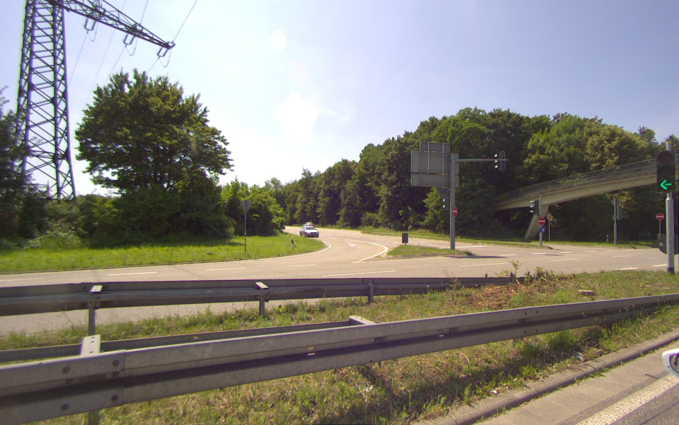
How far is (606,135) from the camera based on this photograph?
48.8m

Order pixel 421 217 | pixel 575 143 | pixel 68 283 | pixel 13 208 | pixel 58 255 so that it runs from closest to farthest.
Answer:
pixel 68 283 → pixel 58 255 → pixel 13 208 → pixel 575 143 → pixel 421 217

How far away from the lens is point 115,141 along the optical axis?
22.3 metres

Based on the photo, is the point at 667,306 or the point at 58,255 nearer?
the point at 667,306

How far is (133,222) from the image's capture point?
66.3 ft

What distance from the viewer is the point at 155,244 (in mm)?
18658

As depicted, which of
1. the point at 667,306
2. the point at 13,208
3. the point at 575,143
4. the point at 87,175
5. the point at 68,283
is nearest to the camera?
the point at 667,306

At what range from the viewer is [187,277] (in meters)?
9.76

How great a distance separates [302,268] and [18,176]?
17.4 meters

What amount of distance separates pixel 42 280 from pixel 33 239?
9791 mm

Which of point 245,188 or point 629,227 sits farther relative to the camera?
point 629,227

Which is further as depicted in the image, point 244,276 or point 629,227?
point 629,227

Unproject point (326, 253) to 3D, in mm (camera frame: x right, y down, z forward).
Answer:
(-886, 2085, 19631)

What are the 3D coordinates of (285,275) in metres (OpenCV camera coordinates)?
(-1.64, 1.70, 10.19)

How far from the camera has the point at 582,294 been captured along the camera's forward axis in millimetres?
6484

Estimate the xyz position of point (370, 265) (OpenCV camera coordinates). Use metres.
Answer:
(1.06, 1.81, 13.08)

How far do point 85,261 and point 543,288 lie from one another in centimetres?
1494

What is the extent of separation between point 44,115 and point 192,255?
18125mm

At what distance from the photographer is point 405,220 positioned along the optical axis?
202 feet

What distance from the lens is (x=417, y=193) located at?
211 feet

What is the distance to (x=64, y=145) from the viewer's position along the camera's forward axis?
990 inches

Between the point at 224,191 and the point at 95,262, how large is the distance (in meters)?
19.8

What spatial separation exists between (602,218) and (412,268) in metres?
45.2
